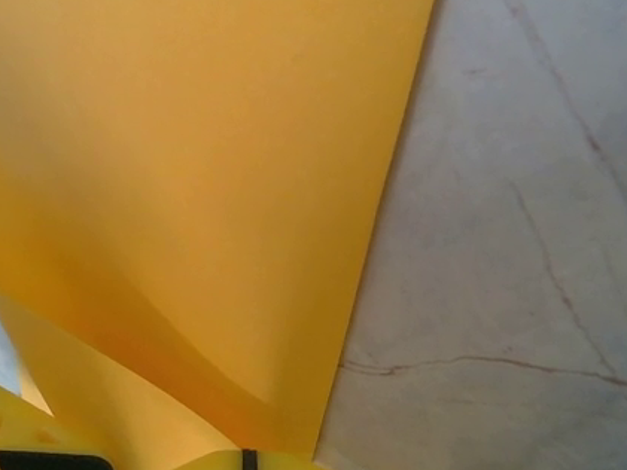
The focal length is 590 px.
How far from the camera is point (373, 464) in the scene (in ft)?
0.295

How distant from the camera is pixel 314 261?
82mm

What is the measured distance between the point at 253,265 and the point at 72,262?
0.158 feet

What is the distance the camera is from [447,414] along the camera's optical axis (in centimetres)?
7.9

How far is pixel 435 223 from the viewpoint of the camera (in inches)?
2.76

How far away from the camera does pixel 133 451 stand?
0.378ft

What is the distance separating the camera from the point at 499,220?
66mm

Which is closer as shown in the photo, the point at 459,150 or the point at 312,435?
the point at 459,150

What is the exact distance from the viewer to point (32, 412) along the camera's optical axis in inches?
4.52

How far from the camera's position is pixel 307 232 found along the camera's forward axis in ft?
0.264

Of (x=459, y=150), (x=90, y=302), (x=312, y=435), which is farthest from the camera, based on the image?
(x=90, y=302)

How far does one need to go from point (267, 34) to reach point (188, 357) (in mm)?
59

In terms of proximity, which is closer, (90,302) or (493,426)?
(493,426)

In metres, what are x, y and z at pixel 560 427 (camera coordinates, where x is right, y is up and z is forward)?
(0.028, -0.022, 0.070)

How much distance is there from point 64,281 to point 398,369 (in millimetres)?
74

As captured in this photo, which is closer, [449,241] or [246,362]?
[449,241]

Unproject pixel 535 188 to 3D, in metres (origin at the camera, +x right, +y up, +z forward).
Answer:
(0.022, 0.005, 0.062)

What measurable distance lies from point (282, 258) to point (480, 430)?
0.114 ft

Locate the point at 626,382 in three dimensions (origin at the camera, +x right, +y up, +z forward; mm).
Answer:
(32, -16, 64)

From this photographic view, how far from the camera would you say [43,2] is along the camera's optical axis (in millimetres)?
96

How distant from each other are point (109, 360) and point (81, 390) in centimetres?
1.4

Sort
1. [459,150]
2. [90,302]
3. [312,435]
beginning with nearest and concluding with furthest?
1. [459,150]
2. [312,435]
3. [90,302]

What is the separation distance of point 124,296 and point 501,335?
0.229 feet
